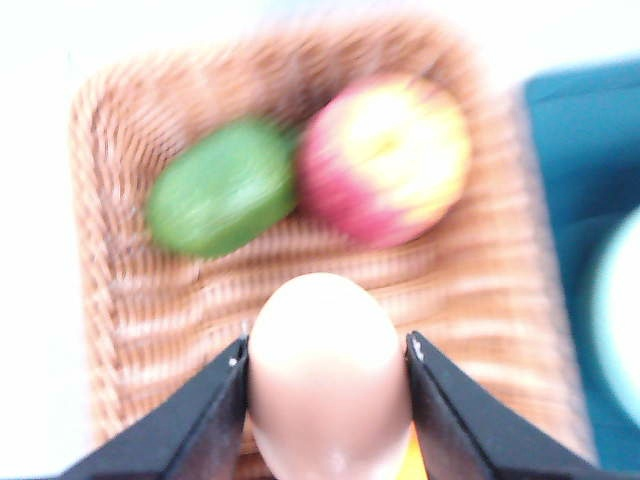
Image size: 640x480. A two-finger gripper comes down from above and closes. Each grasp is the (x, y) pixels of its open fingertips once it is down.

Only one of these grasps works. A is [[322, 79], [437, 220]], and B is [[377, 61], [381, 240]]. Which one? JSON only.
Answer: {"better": "A", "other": "slips"}

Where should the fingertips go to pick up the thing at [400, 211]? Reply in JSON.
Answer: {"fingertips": [[307, 93], [438, 217]]}

